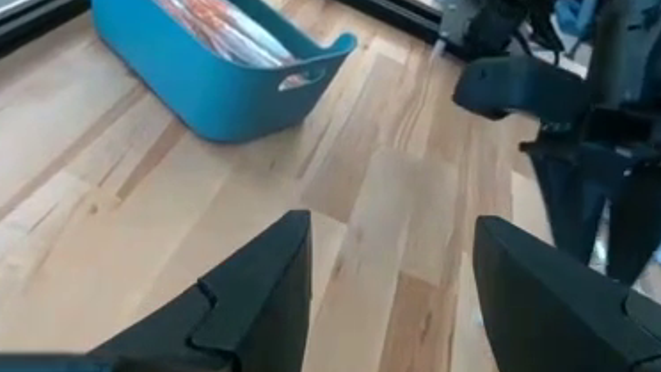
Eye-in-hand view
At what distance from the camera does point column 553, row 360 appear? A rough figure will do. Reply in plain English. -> Point column 553, row 360 appears at a camera distance of 7 centimeters.
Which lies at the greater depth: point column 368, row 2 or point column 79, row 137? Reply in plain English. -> Between point column 368, row 2 and point column 79, row 137, the one lying at greater depth is point column 368, row 2.
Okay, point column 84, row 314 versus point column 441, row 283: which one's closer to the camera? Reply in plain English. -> Of point column 84, row 314 and point column 441, row 283, the shallower in depth is point column 84, row 314.
